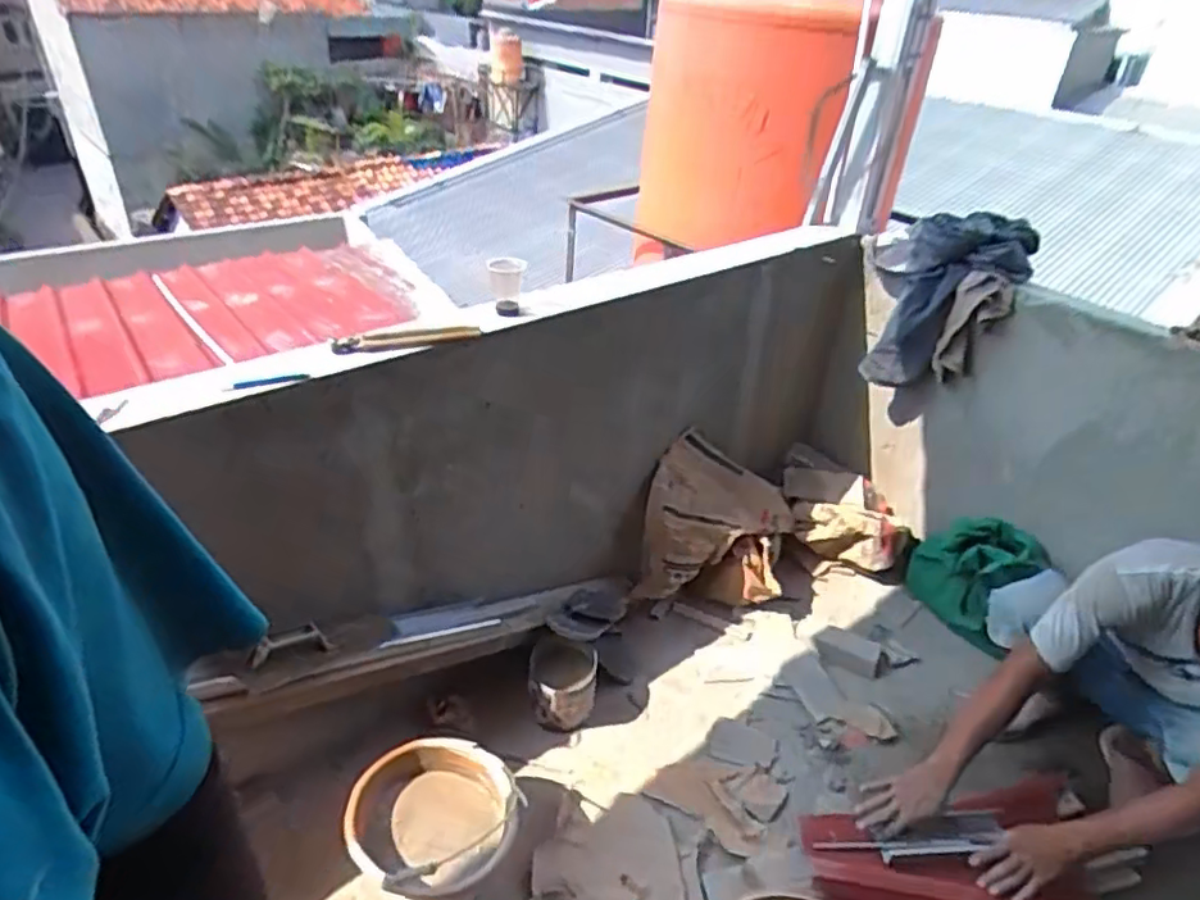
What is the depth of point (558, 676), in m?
1.539
